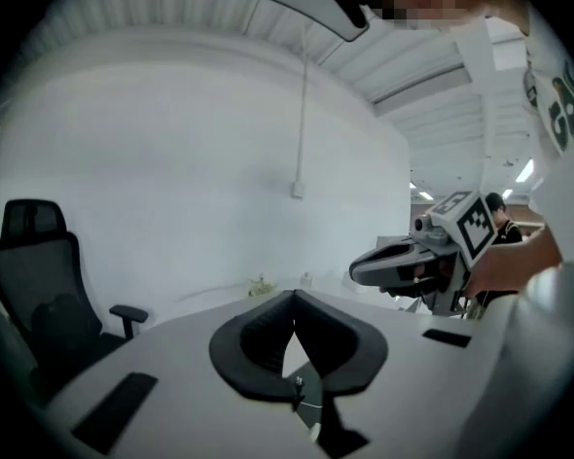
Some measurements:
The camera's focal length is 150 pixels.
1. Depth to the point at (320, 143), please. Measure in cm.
It's 97.4 cm away.
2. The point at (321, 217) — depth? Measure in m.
Depth: 1.027 m.
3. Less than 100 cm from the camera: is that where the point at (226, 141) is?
Yep
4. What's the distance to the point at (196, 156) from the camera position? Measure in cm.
64.9 cm from the camera.
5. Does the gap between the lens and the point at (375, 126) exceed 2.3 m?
Nope
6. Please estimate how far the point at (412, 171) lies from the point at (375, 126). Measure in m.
About 2.810 m, straight-line.
